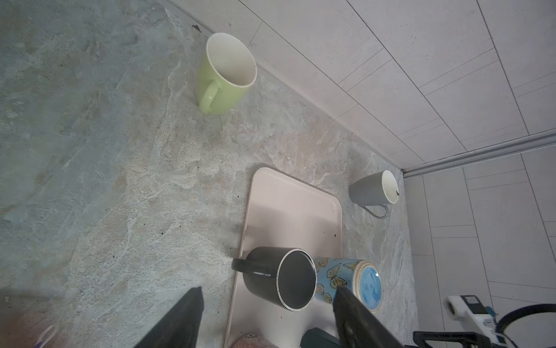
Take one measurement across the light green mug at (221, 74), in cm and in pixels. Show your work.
Physical span ≈ 8.3 cm
Endpoints: (199, 70), (254, 81)
Span in the image = √((254 − 199)² + (81 − 70)²) = 56 px
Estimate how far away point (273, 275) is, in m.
0.266
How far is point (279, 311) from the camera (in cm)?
36.3
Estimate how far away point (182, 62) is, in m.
0.357
